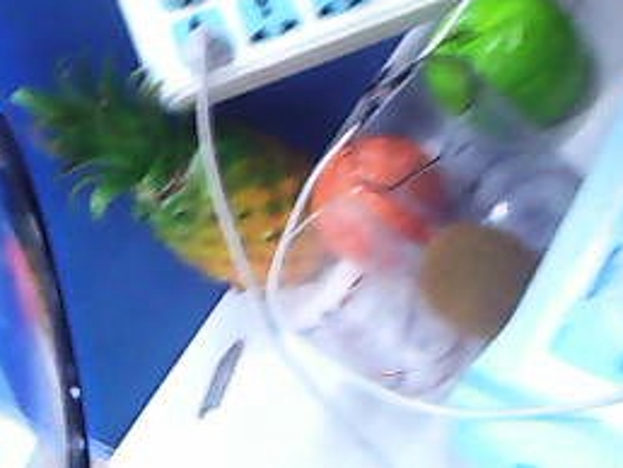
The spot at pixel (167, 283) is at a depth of 0.771 m.
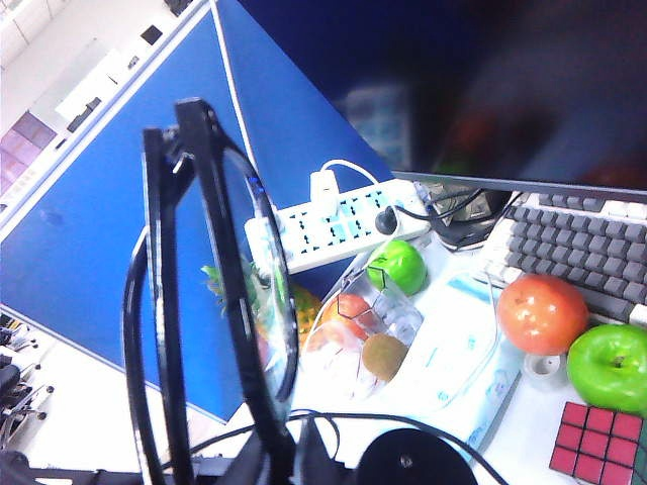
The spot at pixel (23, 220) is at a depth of 0.583 m.
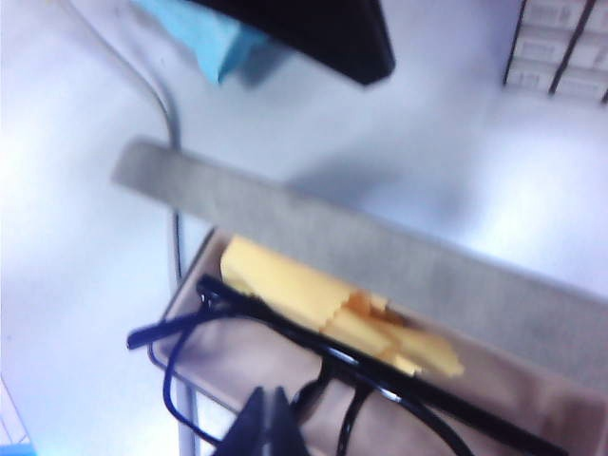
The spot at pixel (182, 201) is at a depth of 0.116 m.
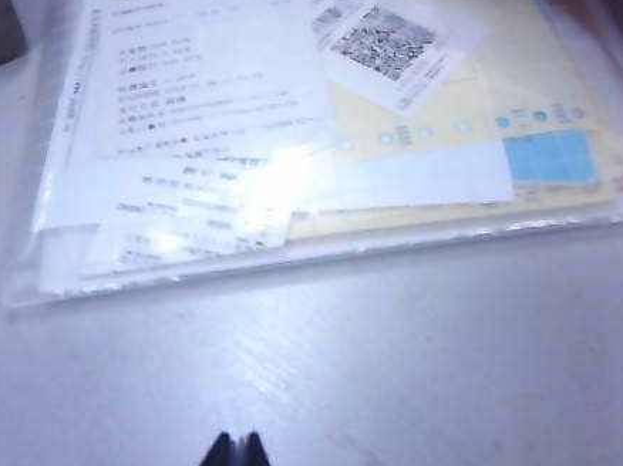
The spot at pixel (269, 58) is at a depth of 0.234 m.
